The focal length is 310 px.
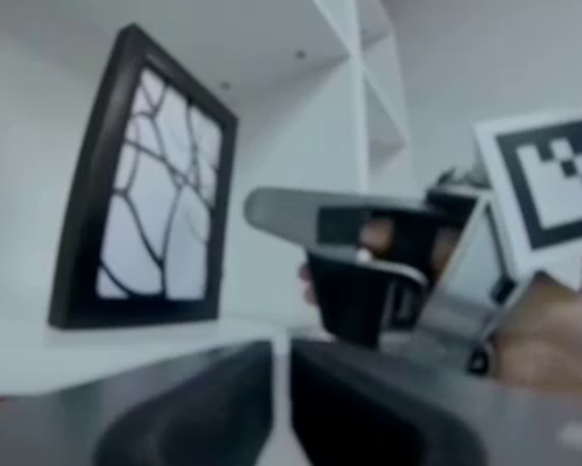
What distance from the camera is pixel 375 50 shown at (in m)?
0.64

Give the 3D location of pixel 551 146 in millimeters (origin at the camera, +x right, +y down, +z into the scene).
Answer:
(109, -32, 107)

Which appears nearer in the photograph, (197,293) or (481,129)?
(481,129)

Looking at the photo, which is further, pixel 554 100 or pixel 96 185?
pixel 554 100

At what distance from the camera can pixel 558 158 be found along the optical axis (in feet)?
0.35

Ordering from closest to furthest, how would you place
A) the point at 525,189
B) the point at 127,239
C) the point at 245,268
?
the point at 525,189, the point at 127,239, the point at 245,268

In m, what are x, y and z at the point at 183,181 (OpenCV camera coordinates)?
(-0.063, -0.030, 0.175)

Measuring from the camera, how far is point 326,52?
334 millimetres

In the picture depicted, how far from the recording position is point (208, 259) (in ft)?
0.65

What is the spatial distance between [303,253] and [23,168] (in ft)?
0.98

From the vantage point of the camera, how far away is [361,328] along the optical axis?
195 mm

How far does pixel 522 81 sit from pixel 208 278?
938 millimetres

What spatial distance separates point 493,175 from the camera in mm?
111

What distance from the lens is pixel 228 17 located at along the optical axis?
0.28 m

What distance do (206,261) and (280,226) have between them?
6.1 centimetres

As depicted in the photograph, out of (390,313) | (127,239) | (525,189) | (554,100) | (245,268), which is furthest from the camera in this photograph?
(554,100)

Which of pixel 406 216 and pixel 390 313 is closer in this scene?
pixel 406 216

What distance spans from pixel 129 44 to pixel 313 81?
0.28 meters

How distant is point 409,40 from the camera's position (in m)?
0.85

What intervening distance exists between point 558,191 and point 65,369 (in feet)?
0.62

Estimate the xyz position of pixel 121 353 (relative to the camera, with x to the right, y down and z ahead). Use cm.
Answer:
(-6.4, 4.8, 10.9)

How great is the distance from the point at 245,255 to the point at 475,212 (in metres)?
0.29

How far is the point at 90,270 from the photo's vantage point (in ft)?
0.39
